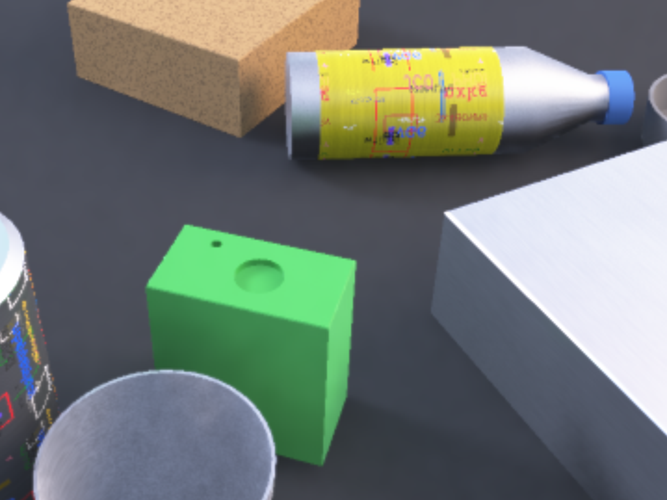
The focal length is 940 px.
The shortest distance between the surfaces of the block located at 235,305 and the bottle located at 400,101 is 0.136 metres.
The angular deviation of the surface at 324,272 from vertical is 90 degrees.
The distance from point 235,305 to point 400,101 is 0.200 metres.
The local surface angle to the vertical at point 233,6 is 90 degrees.
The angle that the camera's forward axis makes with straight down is 49 degrees.
